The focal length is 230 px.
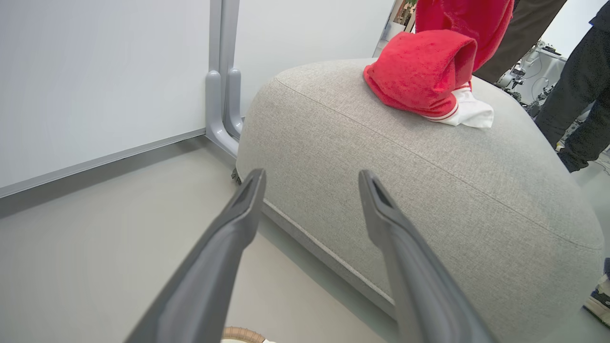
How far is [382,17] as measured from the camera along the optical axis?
1156mm

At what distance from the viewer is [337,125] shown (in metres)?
0.33

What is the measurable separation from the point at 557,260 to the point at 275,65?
757mm

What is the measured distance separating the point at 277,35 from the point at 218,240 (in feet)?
2.41

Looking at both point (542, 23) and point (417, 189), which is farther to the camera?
point (542, 23)

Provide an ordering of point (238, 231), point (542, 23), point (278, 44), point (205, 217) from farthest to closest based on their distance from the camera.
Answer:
point (542, 23) → point (278, 44) → point (205, 217) → point (238, 231)

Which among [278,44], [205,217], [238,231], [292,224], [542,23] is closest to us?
[238,231]

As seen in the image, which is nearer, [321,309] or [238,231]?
[238,231]

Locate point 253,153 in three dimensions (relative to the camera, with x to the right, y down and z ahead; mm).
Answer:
(-93, -16, 415)

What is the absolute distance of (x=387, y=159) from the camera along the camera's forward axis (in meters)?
0.30

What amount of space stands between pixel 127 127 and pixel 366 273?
0.54m

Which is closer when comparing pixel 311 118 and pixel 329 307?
pixel 311 118

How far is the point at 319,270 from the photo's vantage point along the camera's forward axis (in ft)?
1.58

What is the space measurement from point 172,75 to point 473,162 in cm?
57.2

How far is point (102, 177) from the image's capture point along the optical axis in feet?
1.68

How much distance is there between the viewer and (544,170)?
29.6 cm

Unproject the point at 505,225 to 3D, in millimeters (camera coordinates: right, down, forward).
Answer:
(223, 70, 252)

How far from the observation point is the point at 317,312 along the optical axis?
0.41 m

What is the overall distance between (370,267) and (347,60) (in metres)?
0.41

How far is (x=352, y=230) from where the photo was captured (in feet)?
1.12

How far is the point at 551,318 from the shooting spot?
249mm

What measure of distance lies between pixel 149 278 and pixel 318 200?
318mm

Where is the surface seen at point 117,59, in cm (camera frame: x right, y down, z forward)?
(-33.6, -18.4, 39.9)
